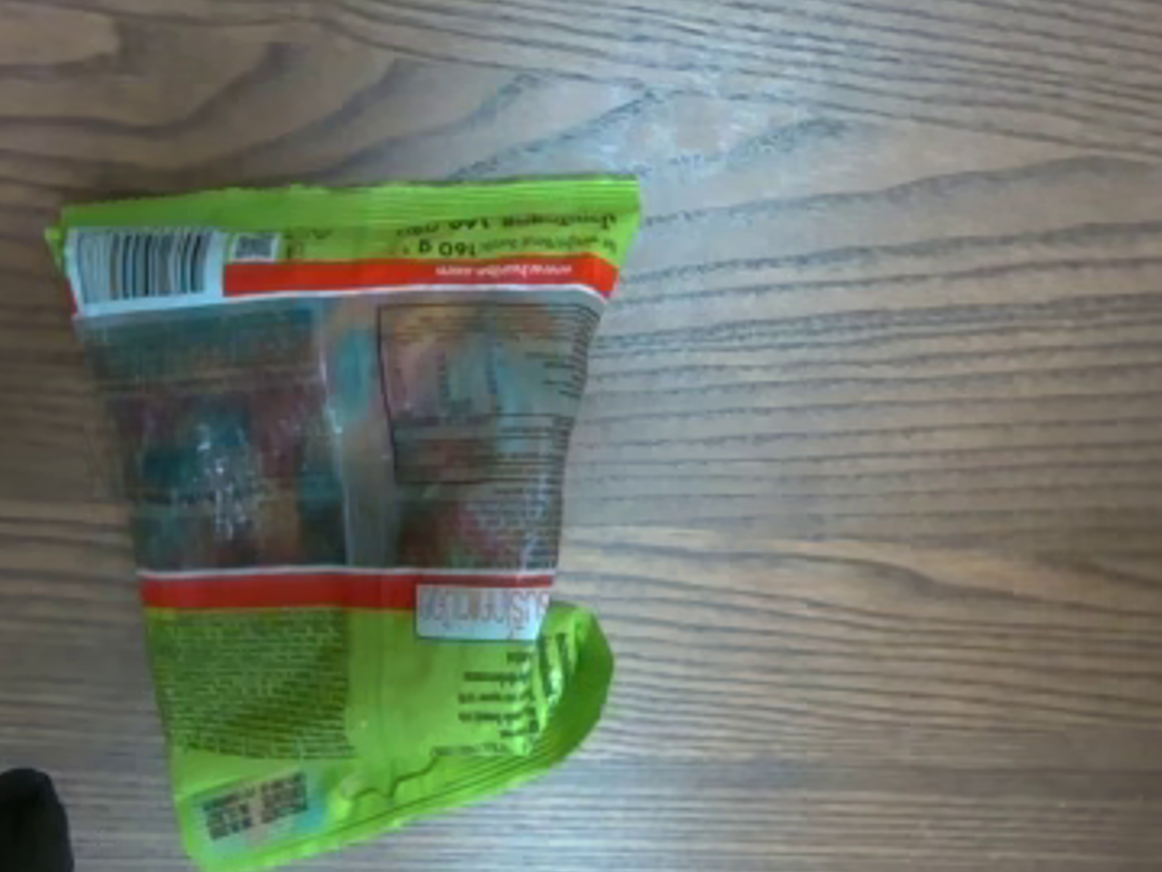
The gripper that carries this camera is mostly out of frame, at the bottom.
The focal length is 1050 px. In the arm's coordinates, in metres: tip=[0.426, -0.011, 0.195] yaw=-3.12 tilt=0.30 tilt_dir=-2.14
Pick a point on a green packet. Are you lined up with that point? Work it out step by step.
Green packet: at (359, 492)
Where the gripper would land: (489, 474)
Offset right in the image ≈ -0.030 m
Offset up in the image ≈ -0.006 m
Image right, in the arm's axes = (cos(yaw), sin(yaw)) = (cos(-3.12), sin(-3.12)) = (-1.000, -0.022)
Image up, in the arm's axes = (-sin(yaw), cos(yaw)) = (0.022, -1.000)
Move = offset right × image right + offset up × image up = -0.030 × (-1.000, -0.022) + (-0.006) × (0.022, -1.000) = (0.030, 0.007) m
Goal = tip + move = (0.426, -0.011) + (0.030, 0.007) = (0.456, -0.004) m
Distance to move = √(0.030² + 0.007²) = 0.031 m
Lined up (within 0.02 m)? 0.031 ≥ 0.02, so no
